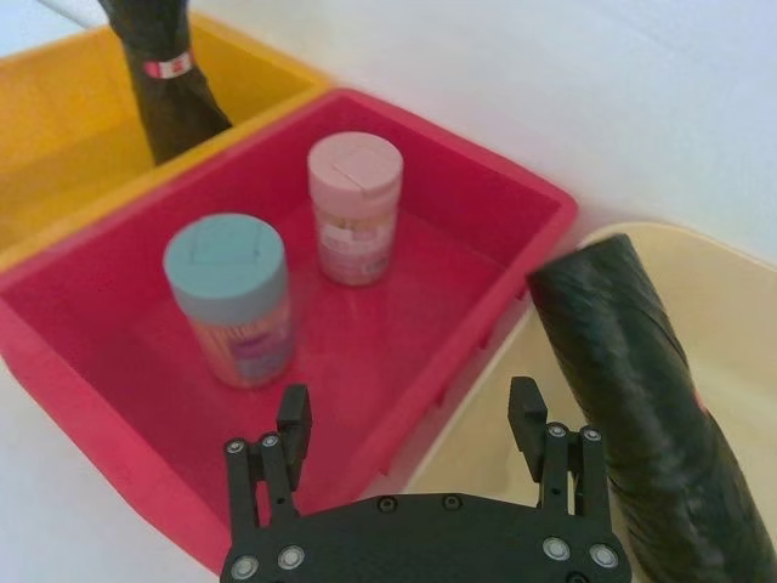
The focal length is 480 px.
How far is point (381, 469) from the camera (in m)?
0.17
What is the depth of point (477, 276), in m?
0.31
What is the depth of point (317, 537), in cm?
10.6
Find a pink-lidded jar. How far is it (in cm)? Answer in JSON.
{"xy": [355, 167], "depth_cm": 24.5}
